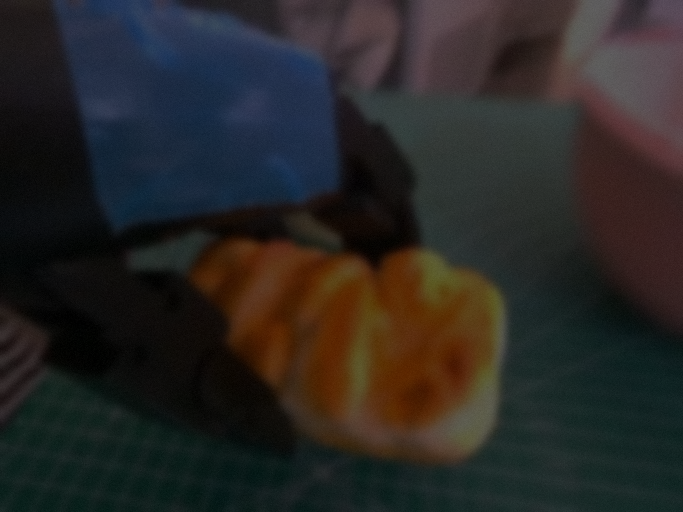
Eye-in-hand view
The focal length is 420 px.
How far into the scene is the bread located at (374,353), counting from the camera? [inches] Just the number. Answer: 4.2
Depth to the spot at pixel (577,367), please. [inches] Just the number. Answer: 7.4
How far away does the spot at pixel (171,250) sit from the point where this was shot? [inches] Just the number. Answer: 9.3
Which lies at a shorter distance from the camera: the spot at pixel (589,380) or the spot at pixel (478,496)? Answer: spot at pixel (478,496)
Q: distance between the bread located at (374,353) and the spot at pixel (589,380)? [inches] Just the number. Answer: 5.1
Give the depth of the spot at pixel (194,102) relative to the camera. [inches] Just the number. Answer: 2.4
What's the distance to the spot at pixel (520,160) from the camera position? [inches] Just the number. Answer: 12.6
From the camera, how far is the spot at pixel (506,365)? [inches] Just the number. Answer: 7.4
